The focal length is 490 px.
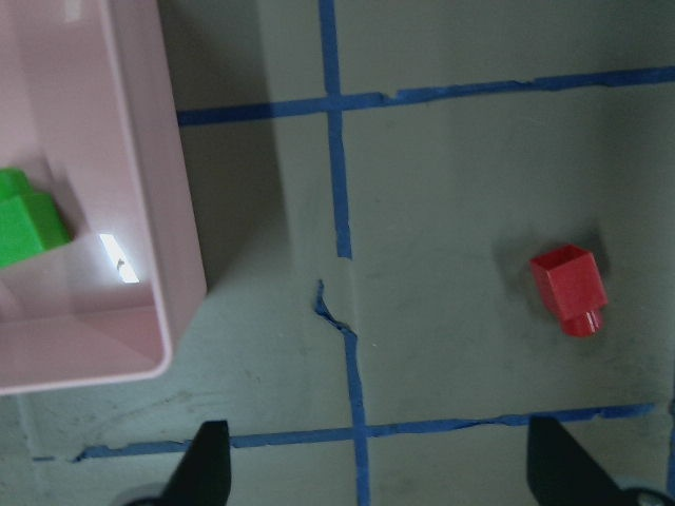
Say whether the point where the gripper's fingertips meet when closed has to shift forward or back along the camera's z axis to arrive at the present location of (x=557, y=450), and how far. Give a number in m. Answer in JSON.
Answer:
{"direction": "back", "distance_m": 0.034}

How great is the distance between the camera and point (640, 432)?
368 millimetres

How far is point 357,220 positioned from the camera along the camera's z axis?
0.336m

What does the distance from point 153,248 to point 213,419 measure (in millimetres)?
178

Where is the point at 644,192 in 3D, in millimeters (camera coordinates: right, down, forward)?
(207, -41, 332)

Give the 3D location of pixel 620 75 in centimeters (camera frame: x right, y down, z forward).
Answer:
(18.3, -11.6, 31.8)

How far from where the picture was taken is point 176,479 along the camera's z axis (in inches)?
4.45

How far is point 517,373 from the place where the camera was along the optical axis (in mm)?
358

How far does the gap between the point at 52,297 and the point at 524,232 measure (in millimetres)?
334

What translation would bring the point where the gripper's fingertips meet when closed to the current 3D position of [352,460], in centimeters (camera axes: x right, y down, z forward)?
(-0.2, 10.0, 21.2)

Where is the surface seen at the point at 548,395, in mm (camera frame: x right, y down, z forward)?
(154, 106, 362)

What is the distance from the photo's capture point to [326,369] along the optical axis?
1.173 ft

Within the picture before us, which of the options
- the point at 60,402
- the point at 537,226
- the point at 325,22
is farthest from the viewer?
the point at 60,402

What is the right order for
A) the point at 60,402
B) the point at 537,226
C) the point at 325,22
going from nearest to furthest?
the point at 325,22
the point at 537,226
the point at 60,402

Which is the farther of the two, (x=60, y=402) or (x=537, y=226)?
(x=60, y=402)

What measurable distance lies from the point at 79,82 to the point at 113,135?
0.127ft

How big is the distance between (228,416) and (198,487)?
263 millimetres

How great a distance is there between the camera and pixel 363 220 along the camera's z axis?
0.336 metres

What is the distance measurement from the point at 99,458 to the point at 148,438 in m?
0.042

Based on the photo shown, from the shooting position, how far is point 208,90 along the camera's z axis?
320 millimetres

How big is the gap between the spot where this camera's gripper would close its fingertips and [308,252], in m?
0.192

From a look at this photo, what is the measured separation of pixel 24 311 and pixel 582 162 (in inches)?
15.80

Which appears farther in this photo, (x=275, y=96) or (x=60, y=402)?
(x=60, y=402)

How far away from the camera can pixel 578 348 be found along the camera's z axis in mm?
355

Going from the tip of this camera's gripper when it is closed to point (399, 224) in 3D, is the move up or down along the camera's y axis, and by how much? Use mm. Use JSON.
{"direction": "up", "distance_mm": 78}

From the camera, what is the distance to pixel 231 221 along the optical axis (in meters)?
0.336

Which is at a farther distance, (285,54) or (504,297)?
(504,297)
